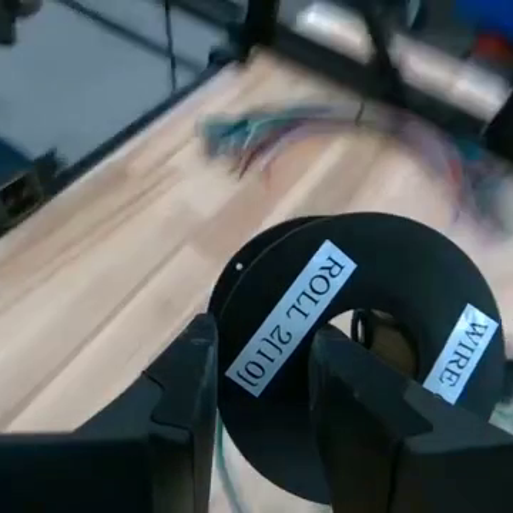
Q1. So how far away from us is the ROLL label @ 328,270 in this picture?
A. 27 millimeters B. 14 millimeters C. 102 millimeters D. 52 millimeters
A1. C. 102 millimeters

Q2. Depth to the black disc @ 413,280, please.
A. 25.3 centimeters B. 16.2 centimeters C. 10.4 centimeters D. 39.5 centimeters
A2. C. 10.4 centimeters

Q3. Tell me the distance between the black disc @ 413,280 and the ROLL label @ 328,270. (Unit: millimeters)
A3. 20 millimeters

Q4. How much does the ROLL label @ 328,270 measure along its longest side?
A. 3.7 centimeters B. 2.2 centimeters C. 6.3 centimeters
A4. A. 3.7 centimeters

